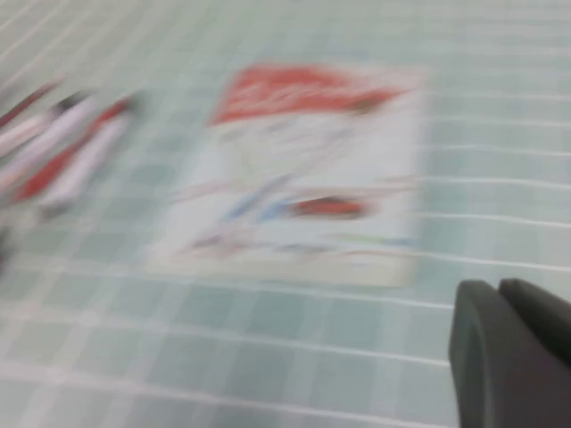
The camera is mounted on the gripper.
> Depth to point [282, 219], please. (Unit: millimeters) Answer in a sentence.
Looking through the camera, point [282, 219] is about 377 mm away.
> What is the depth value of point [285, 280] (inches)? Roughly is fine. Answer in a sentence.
The depth of point [285, 280] is 14 in.
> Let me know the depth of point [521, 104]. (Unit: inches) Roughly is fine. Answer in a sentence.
The distance from the camera to point [521, 104] is 18 in.
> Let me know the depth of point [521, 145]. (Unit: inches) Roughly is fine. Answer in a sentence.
The estimated depth of point [521, 145] from the camera is 17 in.
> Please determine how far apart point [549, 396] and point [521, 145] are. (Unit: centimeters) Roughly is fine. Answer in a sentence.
Point [549, 396] and point [521, 145] are 40 cm apart.
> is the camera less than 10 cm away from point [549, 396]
Yes
